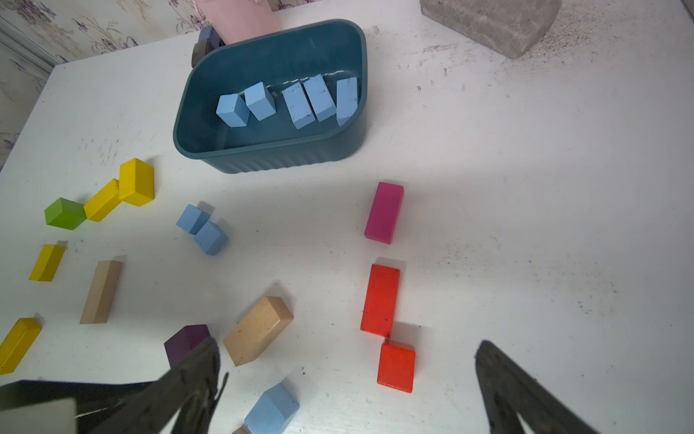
If this photo were mirrored horizontally, would the magenta block at (x=381, y=222) appear to the right or left of the blue cube at (x=258, y=98)?
left
Were this image turned on its side counterclockwise, would the blue cube at (x=258, y=98) be shown below or above the magenta block at (x=381, y=222)?
below
